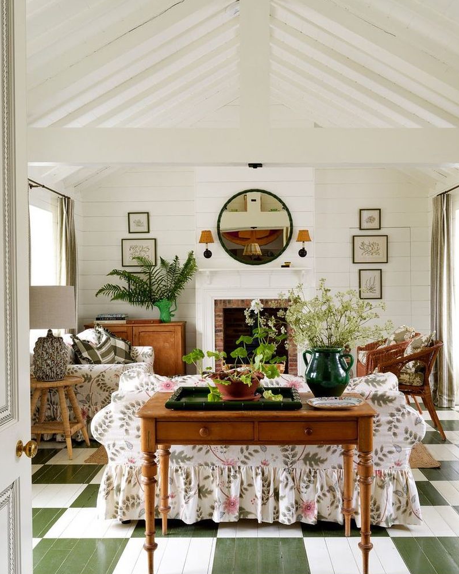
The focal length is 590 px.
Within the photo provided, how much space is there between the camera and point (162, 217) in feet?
26.2

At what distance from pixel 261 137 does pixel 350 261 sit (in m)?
3.85

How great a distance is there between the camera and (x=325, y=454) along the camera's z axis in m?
3.37

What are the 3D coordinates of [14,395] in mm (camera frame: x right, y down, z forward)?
(-611, 307, 1695)

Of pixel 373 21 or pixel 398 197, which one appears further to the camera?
pixel 398 197

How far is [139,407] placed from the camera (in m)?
3.38

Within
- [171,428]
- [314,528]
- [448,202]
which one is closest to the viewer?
[171,428]

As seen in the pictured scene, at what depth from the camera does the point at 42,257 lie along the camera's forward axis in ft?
22.2

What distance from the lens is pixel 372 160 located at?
4.36 metres

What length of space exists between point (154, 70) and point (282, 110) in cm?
271

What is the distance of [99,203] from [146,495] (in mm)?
5708

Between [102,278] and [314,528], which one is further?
[102,278]

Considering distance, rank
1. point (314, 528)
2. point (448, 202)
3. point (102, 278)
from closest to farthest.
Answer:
point (314, 528) < point (448, 202) < point (102, 278)

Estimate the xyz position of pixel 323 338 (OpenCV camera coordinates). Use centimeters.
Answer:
(51, 28, 321)

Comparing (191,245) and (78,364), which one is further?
(191,245)

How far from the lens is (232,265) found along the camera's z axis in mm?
7774

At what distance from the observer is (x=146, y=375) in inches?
137

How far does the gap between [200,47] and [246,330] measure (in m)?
3.92

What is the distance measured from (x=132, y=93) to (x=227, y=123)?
6.78 ft

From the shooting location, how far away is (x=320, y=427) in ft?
9.22

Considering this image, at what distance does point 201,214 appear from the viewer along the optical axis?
306 inches

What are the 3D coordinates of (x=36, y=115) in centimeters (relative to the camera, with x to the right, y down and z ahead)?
(-156, -139, 475)

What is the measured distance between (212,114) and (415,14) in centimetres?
392
